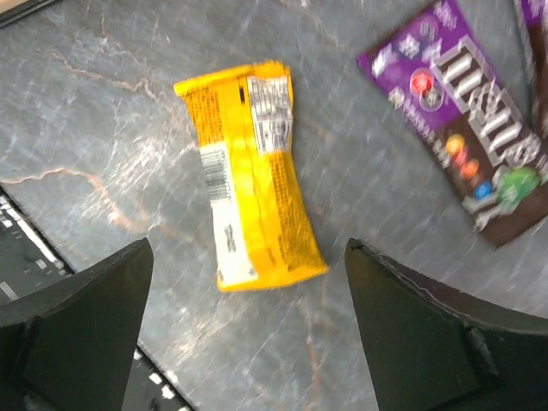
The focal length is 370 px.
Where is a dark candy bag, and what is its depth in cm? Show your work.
Location: (427, 66)
Endpoints: (402, 26), (540, 219)
Apparent size = √((540 − 402)² + (219 − 26)²) = 237 px
Physical size ≈ 12.7 cm
Depth = focal length × physical size ÷ apparent size = 370 × 12.7 ÷ 237 = 19.8 cm
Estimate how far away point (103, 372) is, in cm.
10.0
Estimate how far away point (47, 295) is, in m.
0.090
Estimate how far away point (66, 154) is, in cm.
22.9
